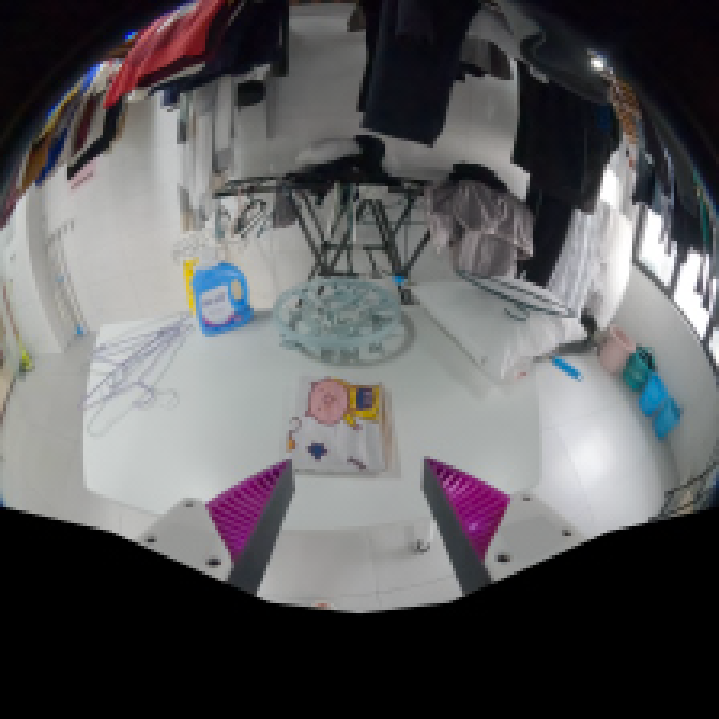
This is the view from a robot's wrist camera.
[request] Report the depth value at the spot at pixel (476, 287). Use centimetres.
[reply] About 68.0 cm
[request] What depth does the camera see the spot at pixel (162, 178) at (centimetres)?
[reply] About 113.0 cm
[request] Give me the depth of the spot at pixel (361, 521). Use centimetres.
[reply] About 36.8 cm
